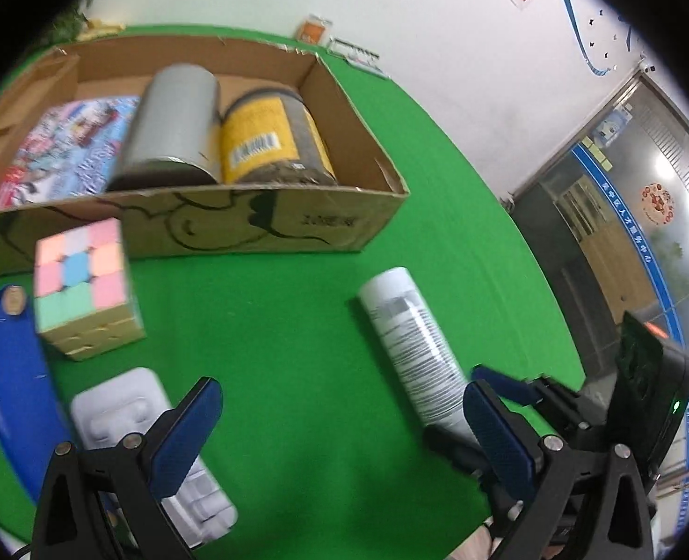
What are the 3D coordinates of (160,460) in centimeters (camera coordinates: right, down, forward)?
(-4.9, 4.8, 5.4)

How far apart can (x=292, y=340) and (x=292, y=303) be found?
29 millimetres

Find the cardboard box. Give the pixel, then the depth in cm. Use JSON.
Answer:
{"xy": [293, 223], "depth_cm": 19.8}

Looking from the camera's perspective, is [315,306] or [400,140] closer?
[315,306]

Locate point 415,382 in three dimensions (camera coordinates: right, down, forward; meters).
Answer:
(0.054, 0.077, 0.204)

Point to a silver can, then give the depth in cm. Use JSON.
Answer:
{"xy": [171, 125], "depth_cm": 13.9}

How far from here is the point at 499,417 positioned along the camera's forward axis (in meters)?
0.074

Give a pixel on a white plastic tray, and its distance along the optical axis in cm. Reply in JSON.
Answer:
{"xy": [120, 411], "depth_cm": 11.1}

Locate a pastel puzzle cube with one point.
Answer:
(83,289)

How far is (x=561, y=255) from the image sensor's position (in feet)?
6.135

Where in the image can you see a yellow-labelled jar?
(270, 134)

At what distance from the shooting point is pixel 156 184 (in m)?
0.135

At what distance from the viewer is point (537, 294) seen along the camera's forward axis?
44.9cm

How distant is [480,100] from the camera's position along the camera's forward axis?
44.74 inches

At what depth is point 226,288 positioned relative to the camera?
0.193 metres

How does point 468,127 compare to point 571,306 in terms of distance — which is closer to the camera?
point 468,127

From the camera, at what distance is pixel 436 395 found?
0.197 metres

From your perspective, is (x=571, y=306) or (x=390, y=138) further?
(x=571, y=306)

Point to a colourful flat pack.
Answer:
(68,148)

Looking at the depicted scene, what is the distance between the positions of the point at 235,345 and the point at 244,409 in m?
0.043

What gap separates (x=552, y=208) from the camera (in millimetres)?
1886

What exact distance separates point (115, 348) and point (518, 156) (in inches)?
88.60

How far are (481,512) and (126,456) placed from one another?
0.293m
